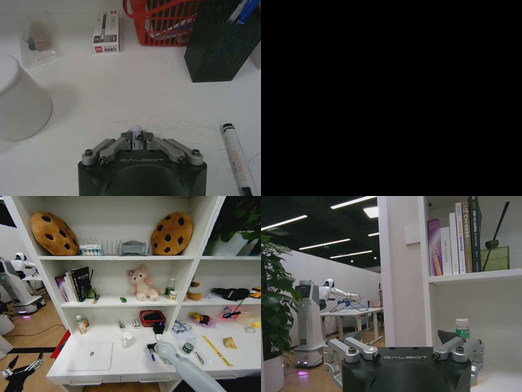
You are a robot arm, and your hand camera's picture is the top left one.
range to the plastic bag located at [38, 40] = 36 cm
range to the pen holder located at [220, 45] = 22 cm
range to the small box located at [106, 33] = 35 cm
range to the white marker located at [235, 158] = 20 cm
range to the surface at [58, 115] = 26 cm
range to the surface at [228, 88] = 28 cm
